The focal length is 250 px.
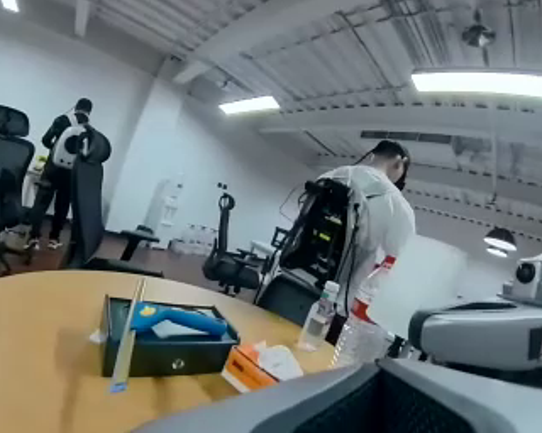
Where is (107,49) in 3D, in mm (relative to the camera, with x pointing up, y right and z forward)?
(2556, -2462, 3198)

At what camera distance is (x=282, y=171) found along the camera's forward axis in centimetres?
547.3

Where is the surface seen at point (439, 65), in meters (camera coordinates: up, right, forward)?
(1.671, 1.771, 2.245)

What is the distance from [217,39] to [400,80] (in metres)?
2.276

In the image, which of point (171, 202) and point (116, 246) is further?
point (171, 202)

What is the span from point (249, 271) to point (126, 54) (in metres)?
3.821

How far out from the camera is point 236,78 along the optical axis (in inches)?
158.22

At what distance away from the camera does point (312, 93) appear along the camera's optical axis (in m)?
3.827

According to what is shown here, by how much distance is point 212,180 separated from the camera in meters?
4.697

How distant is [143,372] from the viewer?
0.362 m

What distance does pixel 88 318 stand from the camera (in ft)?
1.533

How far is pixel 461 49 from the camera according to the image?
1.910 metres

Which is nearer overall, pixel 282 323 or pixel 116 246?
pixel 282 323

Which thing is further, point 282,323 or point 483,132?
point 483,132

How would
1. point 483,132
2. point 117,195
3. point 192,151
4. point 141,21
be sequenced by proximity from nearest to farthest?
point 483,132
point 141,21
point 117,195
point 192,151

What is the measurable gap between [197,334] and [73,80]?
4.335 metres

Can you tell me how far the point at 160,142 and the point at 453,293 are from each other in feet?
14.655

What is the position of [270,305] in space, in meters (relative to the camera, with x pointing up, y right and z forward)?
(-0.351, -0.005, 0.969)

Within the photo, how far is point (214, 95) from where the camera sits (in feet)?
14.631

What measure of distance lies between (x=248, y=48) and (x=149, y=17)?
62.89 inches

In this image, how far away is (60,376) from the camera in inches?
11.35

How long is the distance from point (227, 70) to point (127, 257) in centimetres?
349.6

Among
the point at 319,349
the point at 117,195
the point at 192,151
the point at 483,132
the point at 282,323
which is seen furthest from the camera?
the point at 192,151
